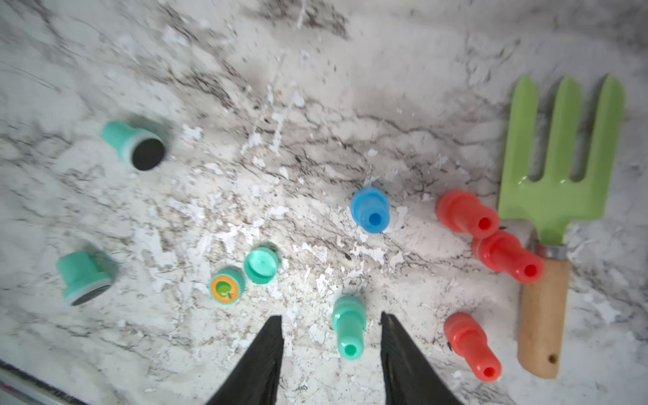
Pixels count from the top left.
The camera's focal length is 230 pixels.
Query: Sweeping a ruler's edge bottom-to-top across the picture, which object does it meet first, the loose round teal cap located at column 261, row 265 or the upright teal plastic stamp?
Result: The upright teal plastic stamp
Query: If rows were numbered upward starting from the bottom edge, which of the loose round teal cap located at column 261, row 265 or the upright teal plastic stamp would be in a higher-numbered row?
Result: The loose round teal cap
